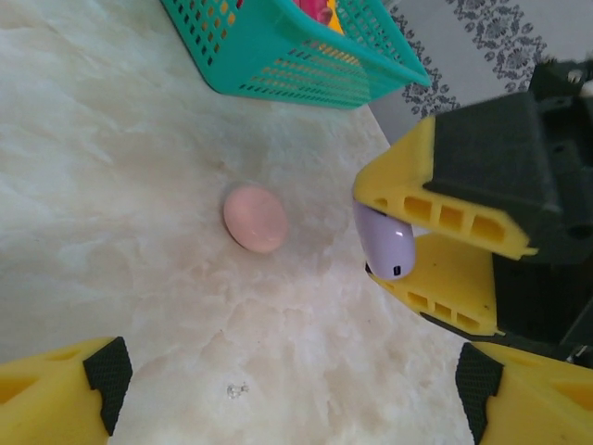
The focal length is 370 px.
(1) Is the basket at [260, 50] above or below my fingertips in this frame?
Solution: Above.
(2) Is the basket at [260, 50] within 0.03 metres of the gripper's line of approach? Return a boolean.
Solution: false
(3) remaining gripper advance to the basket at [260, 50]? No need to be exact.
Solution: 0.22 metres forward.
